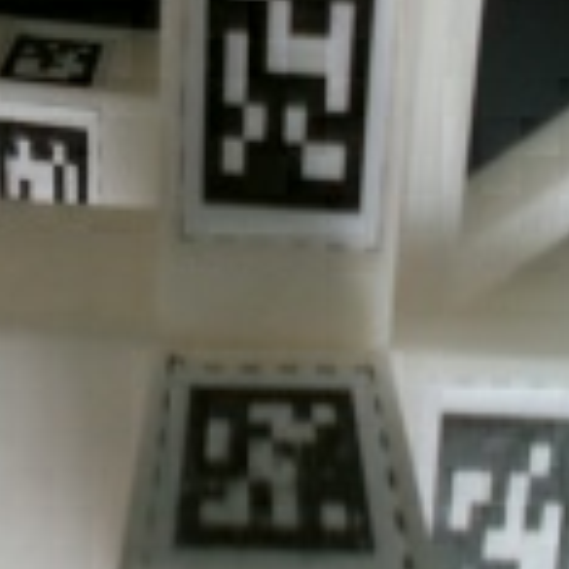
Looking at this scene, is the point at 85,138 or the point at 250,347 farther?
the point at 85,138

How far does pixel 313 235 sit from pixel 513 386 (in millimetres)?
29

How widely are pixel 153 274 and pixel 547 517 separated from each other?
0.186 ft

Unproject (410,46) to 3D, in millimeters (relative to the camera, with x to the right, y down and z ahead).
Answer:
(15, -16, 94)

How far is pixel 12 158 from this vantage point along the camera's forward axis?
0.530ft

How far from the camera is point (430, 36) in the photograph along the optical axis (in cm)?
10.1

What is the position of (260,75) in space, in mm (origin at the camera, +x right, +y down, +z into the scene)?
(-3, -14, 92)

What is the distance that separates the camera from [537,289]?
0.115 meters

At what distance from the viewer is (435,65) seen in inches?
4.02

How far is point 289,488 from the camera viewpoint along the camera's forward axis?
0.250 feet

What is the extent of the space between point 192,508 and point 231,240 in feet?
0.091

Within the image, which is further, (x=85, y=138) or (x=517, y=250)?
(x=85, y=138)

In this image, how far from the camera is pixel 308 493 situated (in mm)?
76

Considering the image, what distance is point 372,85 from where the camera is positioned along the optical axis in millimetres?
94

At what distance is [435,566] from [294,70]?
0.038 m

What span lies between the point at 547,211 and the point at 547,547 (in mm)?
26

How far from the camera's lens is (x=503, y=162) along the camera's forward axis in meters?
0.117

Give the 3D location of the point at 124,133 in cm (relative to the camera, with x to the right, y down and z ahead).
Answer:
(-3.5, -1.8, 16.3)

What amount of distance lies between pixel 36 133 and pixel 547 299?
10.4 cm

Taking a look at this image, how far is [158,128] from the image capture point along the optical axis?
16.4cm
